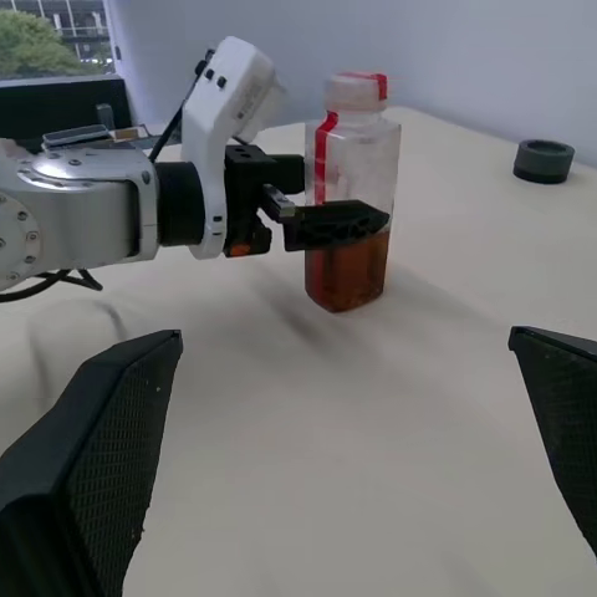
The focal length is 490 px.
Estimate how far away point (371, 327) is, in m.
0.356
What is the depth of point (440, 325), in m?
0.358
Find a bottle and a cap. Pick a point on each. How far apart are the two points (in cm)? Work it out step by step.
Bottle: pixel (350, 148), depth ≈ 31.6 cm
Cap: pixel (356, 92), depth ≈ 30.7 cm
Difference in the image plane ≈ 3.3 cm
Depth difference = 31.6 - 30.7 = 0.9 cm
Total distance = √(difference in the image plane² + depth difference²) = √(3.3² + 0.9²) = 3.4 cm
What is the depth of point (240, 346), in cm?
33.9
